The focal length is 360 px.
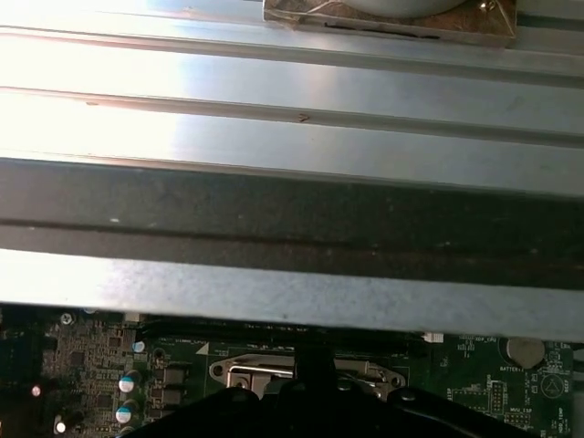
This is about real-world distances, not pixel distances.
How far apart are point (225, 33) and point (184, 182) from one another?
0.729 ft

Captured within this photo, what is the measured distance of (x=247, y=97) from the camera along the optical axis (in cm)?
23.0

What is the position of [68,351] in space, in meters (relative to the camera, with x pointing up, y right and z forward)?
(-0.068, -0.116, 0.188)

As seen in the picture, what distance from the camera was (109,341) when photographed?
18.9 centimetres

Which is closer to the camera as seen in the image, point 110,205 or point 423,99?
point 110,205

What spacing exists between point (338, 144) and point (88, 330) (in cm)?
17.8

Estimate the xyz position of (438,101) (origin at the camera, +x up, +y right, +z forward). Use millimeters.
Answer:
(78, 95, 230)

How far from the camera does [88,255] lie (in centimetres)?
4.6

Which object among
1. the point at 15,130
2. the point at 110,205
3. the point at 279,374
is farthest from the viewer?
the point at 15,130

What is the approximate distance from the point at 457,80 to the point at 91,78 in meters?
0.235

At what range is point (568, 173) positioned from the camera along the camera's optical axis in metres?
0.227

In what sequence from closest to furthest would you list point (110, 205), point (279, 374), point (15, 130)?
1. point (110, 205)
2. point (279, 374)
3. point (15, 130)

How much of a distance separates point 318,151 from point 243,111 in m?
0.055

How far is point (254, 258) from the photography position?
0.152 feet

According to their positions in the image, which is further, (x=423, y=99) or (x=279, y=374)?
(x=423, y=99)

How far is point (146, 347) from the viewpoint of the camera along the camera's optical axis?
7.40 inches

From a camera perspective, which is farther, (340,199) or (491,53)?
(491,53)

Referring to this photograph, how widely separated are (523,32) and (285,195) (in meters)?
0.272

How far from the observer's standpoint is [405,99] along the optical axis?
0.231 m

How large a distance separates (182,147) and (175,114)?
2.2cm

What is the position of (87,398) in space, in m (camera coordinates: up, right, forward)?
(-0.091, -0.106, 0.187)

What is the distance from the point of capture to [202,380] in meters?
0.188

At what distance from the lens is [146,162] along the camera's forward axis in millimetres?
226
